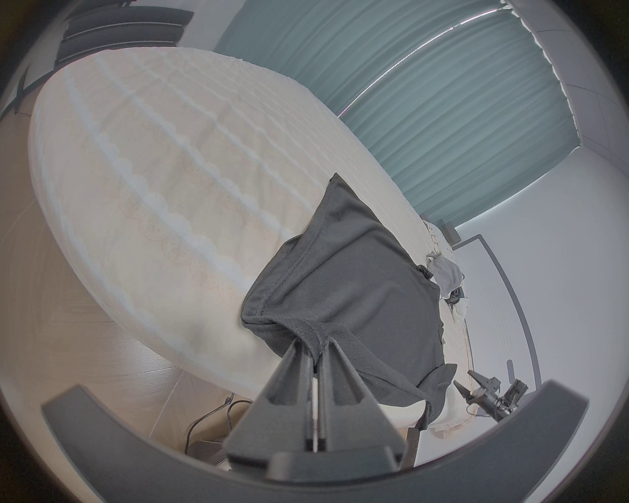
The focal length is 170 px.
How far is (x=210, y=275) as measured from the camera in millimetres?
123

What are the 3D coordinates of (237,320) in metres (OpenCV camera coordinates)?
(-0.062, 0.055, 0.124)

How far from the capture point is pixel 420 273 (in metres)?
0.491

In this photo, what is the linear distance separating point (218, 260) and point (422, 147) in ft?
6.107

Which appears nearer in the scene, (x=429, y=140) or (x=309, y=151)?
(x=309, y=151)

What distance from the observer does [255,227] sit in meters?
0.173

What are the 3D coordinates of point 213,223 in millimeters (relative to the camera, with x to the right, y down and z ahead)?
(-93, -26, 142)

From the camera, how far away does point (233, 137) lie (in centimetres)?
20.6

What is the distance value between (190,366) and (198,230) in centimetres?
11.4

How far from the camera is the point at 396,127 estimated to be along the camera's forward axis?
48.62 inches

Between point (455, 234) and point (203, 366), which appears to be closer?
point (203, 366)

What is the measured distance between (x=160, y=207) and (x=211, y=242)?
2.17 inches

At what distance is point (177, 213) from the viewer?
0.120 m

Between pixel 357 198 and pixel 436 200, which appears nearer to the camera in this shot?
pixel 357 198

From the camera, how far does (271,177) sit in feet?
0.740

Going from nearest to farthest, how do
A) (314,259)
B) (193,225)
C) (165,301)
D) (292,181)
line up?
(165,301), (193,225), (314,259), (292,181)

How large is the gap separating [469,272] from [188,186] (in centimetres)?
189.0

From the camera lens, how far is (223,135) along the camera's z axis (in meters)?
0.193

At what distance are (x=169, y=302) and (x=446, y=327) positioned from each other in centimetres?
87.1

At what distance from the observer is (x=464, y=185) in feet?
4.346

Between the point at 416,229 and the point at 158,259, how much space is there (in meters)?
1.106

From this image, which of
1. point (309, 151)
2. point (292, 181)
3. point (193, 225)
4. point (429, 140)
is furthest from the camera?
point (429, 140)

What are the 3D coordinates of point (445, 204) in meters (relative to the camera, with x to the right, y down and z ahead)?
(1.447, -0.522, 1.545)
